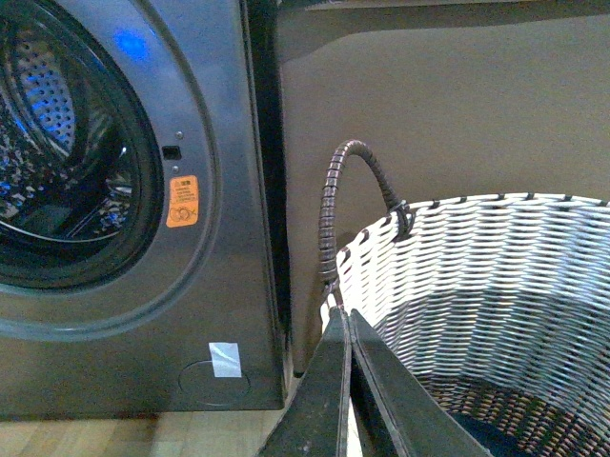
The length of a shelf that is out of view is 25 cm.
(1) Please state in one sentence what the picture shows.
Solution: The picture shows a woven basket with a wrapped handle beside a grey front-loading machine, with a dark gripper reaching in from below.
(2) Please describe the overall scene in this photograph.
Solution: A grey front-loading machine with a round door stands on the left, with an orange label and a pale label on its front. To the right is a white-and-grey woven basket with a curved, wrapped handle, with a plain dark surface behind it. A dark, pointed gripper extends into the view from the bottom edge, above a light-coloured floor.
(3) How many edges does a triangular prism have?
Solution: Nine edges.
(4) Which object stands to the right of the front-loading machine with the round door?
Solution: A woven basket.
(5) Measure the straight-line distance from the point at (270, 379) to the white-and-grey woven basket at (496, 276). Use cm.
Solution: 34.7 cm
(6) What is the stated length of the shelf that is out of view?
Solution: The stated length of the shelf is 25 cm.
